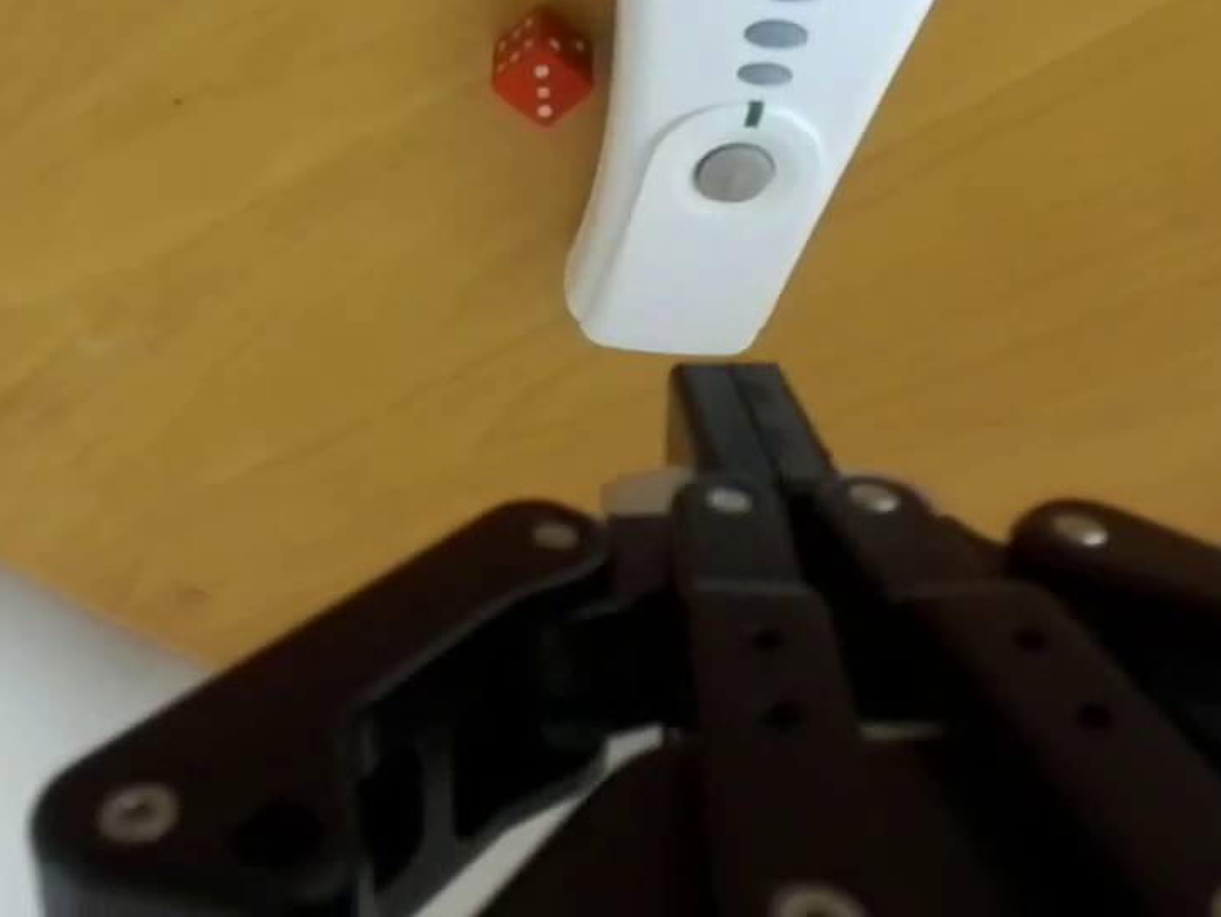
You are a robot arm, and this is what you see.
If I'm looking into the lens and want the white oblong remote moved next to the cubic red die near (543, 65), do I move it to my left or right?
right

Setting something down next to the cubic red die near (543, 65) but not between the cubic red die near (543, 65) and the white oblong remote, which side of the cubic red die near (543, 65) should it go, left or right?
left

